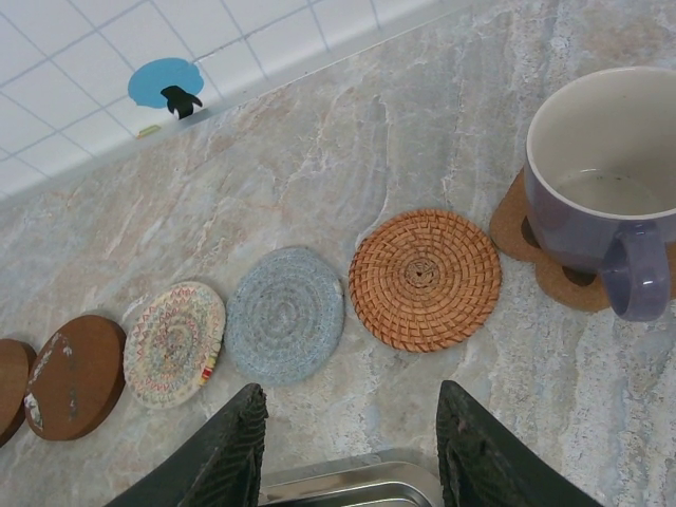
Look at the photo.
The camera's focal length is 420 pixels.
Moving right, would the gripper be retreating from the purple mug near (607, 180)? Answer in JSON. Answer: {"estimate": false}
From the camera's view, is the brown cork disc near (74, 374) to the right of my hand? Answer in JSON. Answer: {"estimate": false}
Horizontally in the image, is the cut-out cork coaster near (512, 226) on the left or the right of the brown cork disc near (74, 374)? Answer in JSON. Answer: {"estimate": "right"}
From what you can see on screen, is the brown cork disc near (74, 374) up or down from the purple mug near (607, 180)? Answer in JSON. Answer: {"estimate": "down"}
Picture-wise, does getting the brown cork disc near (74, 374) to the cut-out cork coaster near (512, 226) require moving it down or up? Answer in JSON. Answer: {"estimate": "up"}
